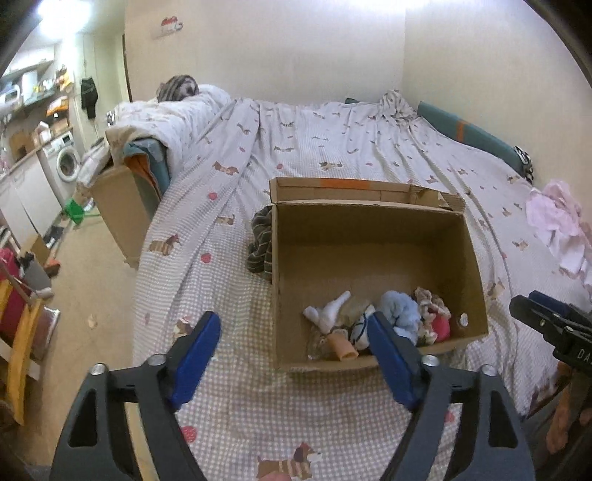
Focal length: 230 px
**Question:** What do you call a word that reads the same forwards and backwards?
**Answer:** A palindrome

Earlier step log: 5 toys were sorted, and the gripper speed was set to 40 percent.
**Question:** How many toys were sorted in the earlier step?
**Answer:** In the earlier step, 5 toys were sorted.

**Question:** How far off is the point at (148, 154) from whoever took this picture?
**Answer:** The point at (148, 154) sits about 0.40 metres away.

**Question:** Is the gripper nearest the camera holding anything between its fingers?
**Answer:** No, its fingers are open and not holding anything.

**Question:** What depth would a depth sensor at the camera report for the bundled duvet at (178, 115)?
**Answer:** 0.56 metres, roughly.

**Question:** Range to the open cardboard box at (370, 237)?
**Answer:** 0.34 metres or so.

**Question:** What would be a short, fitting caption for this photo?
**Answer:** Cardboard box of soft toys on a bed

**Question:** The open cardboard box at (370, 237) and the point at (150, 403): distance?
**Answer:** They're about 0.34 metres apart.

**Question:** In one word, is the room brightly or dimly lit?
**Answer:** Brightly

